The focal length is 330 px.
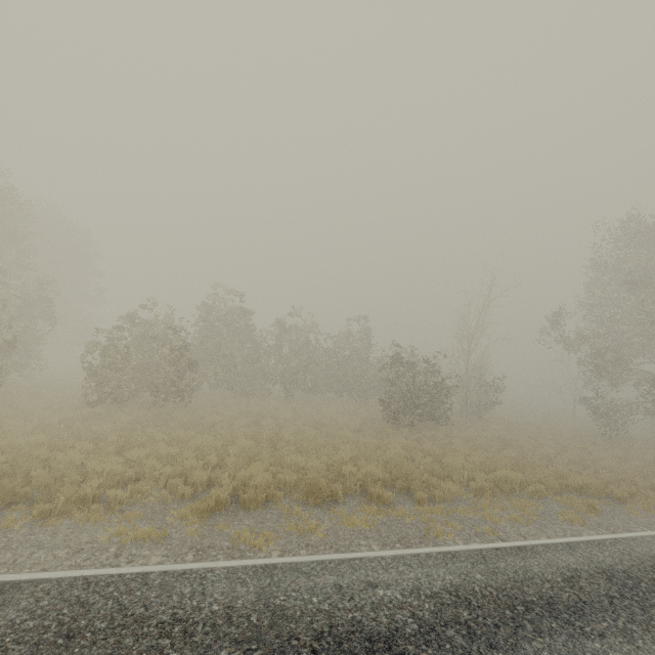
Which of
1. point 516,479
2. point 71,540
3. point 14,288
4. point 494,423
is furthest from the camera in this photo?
point 494,423

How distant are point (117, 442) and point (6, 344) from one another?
8.35 m

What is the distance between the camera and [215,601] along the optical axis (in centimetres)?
443

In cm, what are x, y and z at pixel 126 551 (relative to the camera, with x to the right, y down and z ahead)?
(-343, 382, 559)

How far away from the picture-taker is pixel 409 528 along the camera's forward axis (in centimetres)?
745

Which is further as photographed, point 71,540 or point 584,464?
point 584,464

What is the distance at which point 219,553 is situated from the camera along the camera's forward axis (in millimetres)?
5793

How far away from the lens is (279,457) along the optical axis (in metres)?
10.7

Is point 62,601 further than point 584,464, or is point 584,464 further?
point 584,464

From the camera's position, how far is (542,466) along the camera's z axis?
1358 cm

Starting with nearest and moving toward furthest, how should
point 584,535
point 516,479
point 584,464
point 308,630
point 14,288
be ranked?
point 308,630
point 584,535
point 516,479
point 584,464
point 14,288

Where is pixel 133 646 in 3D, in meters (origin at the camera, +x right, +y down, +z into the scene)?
(-2.15, 3.54, 3.64)

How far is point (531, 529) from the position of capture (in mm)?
8039

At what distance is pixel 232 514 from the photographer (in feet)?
23.7

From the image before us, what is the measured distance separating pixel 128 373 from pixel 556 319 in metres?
26.2

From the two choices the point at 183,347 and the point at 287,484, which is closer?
the point at 287,484

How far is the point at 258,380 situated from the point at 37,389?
39.6 ft

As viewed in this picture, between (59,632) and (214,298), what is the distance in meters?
18.4

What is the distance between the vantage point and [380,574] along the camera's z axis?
17.7ft

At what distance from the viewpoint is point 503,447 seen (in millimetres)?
15477

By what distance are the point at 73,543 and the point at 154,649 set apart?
10.4 feet

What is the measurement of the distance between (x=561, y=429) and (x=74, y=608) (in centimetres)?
2935
